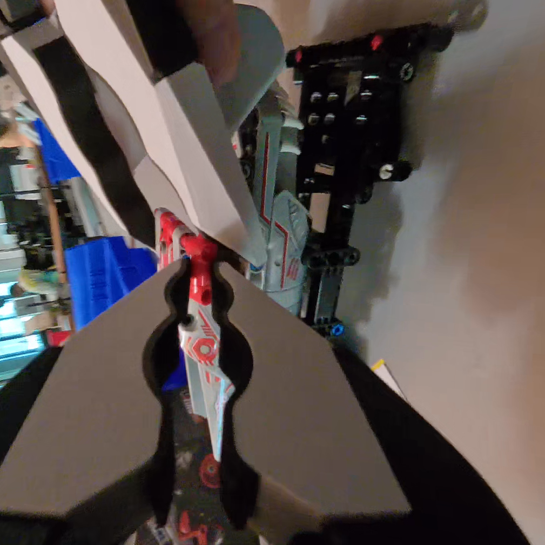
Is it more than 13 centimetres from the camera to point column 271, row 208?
Yes.
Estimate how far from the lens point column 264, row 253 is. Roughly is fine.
The camera is 16 centimetres from point column 264, row 253.
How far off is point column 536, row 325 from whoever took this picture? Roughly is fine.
Looks like 15 centimetres.
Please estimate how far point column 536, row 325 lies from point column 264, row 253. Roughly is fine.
Roughly 9 centimetres in a straight line.
